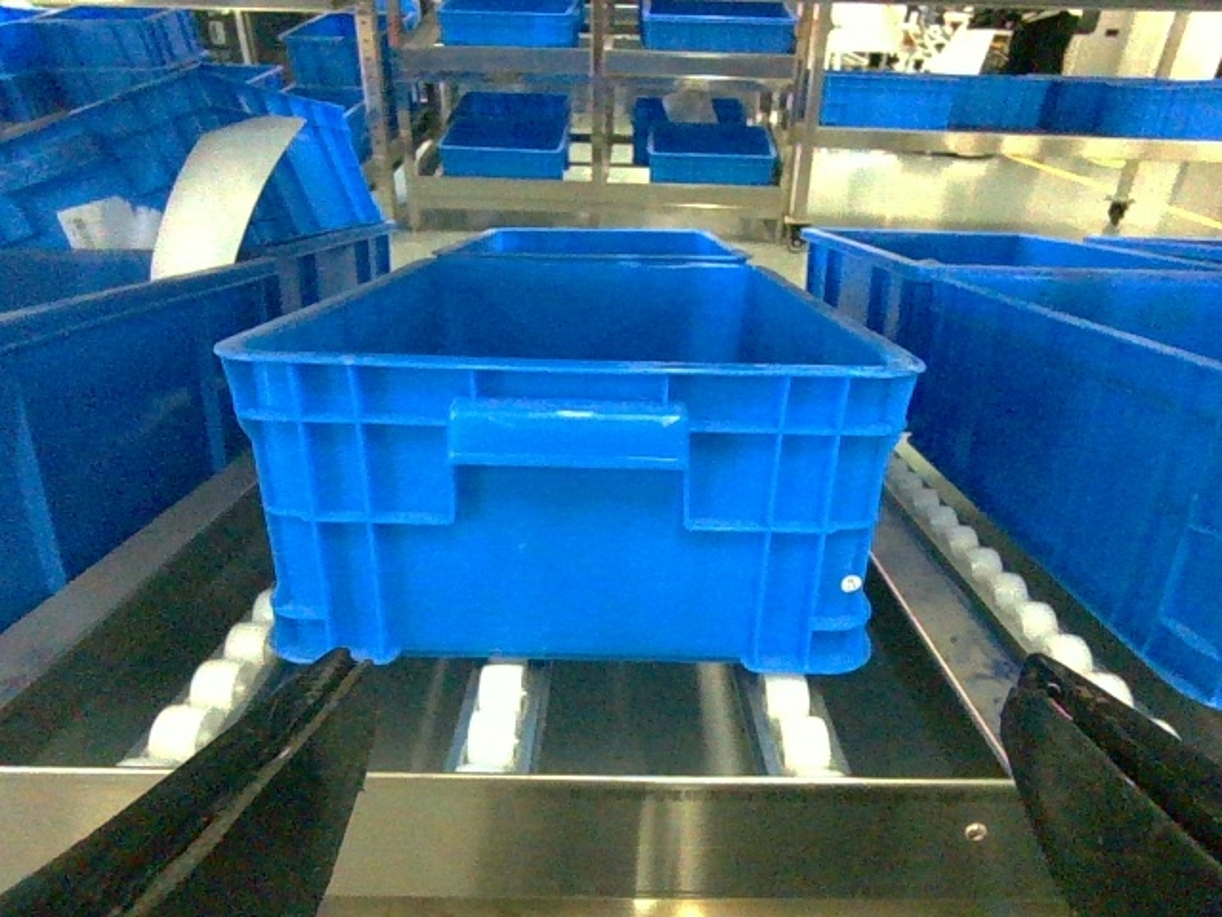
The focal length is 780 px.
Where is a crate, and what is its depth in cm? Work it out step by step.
Location: (573, 535)
Endpoints: (250, 440), (888, 456)
Size in the image = sqrt((888 - 250)**2 + (456 - 440)**2) = 638 px
Real size ~ 28.6 cm
Depth = focal length * real size / size in the image = 780 * 28.6 / 638 = 35.0 cm
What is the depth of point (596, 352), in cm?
74.2
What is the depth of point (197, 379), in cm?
57.0
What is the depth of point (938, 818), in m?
0.306
